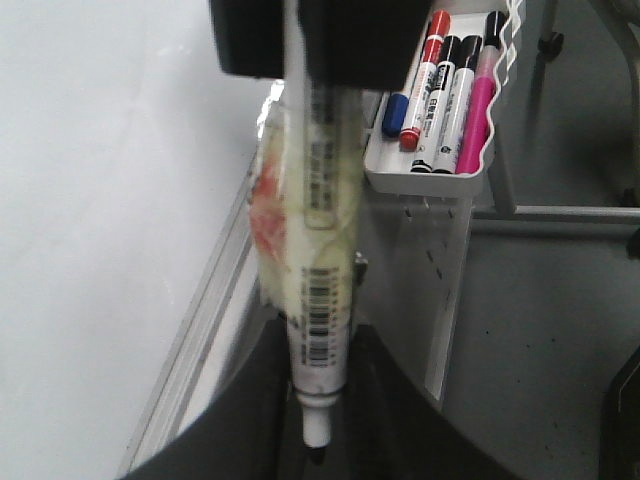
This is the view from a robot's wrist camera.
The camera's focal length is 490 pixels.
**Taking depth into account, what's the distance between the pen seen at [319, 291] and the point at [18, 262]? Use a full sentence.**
distance from the pen seen at [319, 291] to the point at [18, 262] is roughly 102mm

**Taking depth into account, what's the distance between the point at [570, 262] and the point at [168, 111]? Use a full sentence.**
distance from the point at [570, 262] to the point at [168, 111] is roughly 950mm

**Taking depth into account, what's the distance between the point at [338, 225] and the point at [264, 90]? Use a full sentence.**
distance from the point at [338, 225] to the point at [264, 90] is roughly 126mm

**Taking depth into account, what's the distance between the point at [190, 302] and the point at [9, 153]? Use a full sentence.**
distance from the point at [190, 302] to the point at [9, 153] is roughly 72mm

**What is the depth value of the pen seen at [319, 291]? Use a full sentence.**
In camera coordinates, the pen seen at [319, 291] has a depth of 95mm.

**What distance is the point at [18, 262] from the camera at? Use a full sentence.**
Seen from the camera, the point at [18, 262] lies at a depth of 146mm.

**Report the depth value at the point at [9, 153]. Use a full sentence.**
From where the picture was taken, the point at [9, 153] is about 154mm away.

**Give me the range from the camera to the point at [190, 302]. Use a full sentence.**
Measured from the camera, the point at [190, 302] is 162mm away.

